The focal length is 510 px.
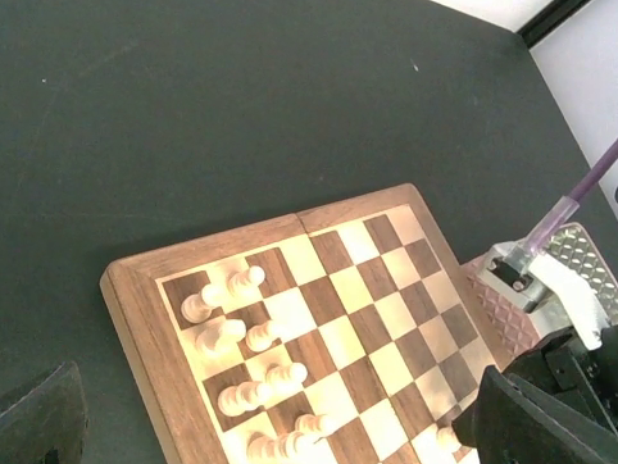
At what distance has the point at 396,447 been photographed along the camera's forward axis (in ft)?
1.079

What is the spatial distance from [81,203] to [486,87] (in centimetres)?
56.4

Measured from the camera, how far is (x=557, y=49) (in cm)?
84.9

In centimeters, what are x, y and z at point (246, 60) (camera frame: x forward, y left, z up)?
(45.6, 5.7, 15.7)

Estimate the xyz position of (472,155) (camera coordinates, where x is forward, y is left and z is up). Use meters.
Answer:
(0.588, -0.188, 0.088)

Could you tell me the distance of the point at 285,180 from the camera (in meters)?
0.416

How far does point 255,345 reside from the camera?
30.1 cm

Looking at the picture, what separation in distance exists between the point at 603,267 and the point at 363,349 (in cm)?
32.3

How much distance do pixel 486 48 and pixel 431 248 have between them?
44.8cm

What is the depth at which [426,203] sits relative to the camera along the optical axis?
502 mm

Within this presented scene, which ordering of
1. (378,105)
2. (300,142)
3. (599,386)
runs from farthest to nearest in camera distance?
(378,105)
(300,142)
(599,386)

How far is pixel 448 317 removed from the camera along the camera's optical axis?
410 millimetres

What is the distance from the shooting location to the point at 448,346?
0.395 meters

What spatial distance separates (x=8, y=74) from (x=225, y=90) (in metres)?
0.166

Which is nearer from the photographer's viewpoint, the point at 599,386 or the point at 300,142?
the point at 599,386

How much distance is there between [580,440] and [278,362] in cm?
25.4

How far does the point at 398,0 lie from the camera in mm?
665

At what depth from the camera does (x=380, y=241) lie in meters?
0.405

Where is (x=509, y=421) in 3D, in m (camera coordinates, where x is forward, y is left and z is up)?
(0.084, -0.033, -0.031)

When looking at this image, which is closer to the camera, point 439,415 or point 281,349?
point 281,349

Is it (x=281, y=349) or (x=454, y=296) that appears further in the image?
(x=454, y=296)

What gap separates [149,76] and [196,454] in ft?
0.915

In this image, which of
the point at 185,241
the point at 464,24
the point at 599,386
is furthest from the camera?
the point at 464,24
